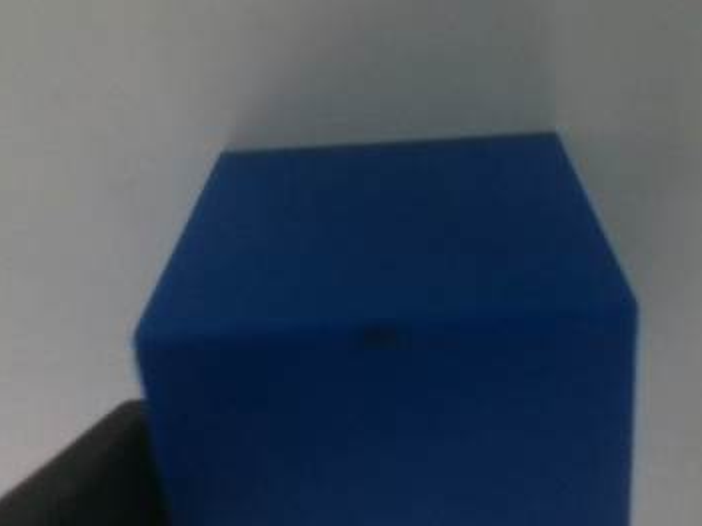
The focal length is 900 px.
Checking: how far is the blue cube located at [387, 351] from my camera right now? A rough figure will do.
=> 9 centimeters
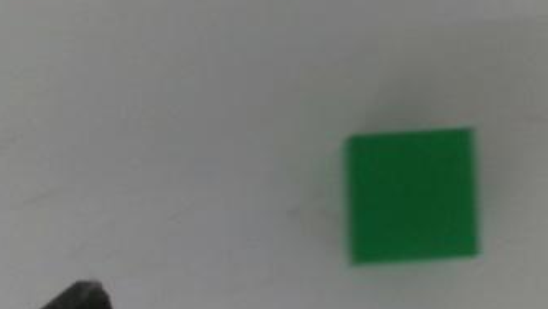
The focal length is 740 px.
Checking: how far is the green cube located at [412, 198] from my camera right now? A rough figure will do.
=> 31 centimeters
